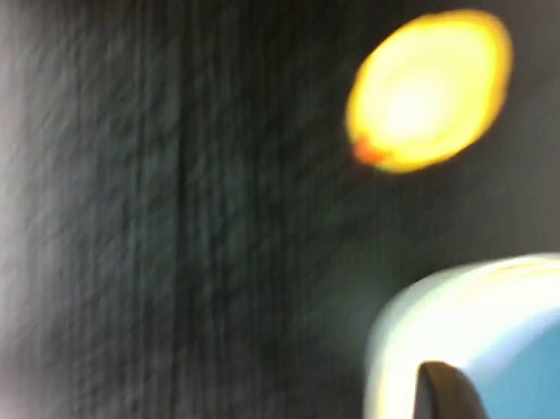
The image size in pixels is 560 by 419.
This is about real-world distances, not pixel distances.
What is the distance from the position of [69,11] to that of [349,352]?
193 millimetres

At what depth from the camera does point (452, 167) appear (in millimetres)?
300

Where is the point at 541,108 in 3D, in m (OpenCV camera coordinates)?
(0.114, -0.044, 0.301)

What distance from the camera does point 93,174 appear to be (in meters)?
0.29

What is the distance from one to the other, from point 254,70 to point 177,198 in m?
0.07

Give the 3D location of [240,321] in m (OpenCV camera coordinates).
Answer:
(-0.017, 0.050, 0.296)

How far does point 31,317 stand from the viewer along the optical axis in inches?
11.52

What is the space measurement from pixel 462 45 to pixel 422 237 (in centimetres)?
8.5

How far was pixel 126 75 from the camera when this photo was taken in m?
0.30

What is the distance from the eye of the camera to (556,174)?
0.986 feet

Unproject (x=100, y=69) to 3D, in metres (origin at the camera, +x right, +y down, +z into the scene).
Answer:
(-0.079, -0.062, 0.296)

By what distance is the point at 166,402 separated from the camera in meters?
0.29

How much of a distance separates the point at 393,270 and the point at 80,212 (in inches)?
5.50

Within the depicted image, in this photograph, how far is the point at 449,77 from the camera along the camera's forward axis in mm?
296

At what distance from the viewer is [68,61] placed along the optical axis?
294 millimetres

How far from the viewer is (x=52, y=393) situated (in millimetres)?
292

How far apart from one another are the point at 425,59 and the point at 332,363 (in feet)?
0.45

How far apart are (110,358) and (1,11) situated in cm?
15.9
